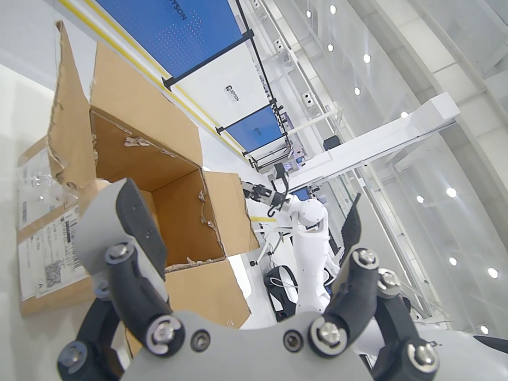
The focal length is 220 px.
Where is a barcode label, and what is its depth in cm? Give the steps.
Position in the image: (54, 269)
Endpoints: (53, 262), (53, 286)
Apparent size = 286 - 262 = 24 px
Physical size: about 2.9 cm
Depth = focal length * physical size / apparent size = 220 * 2.9 / 24 = 26.6 cm
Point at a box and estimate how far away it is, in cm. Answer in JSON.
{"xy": [130, 132], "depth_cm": 37.1}
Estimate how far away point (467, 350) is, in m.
0.290
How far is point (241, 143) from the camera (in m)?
4.449
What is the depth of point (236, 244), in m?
0.565
